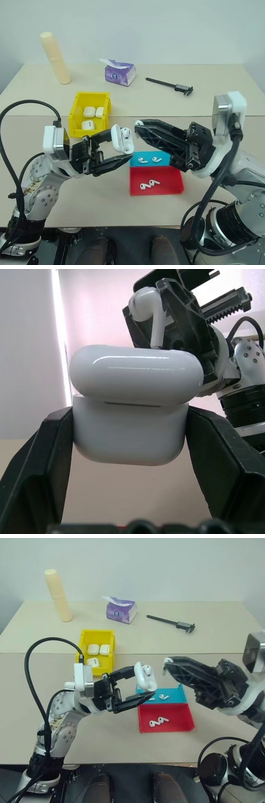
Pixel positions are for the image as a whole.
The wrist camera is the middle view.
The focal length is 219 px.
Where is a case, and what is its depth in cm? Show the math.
Pixel: (133, 410)
Edges: (129, 464), (137, 348)
Span in the image = sqrt((137 - 129)**2 + (464 - 348)**2) = 116 px
True span ~ 4.8 cm
Distance from the camera = focal length * true span / span in the image = 219 * 4.8 / 116 = 9.1 cm
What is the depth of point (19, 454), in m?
0.07
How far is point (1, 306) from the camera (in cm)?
86.9
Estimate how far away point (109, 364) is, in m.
0.08
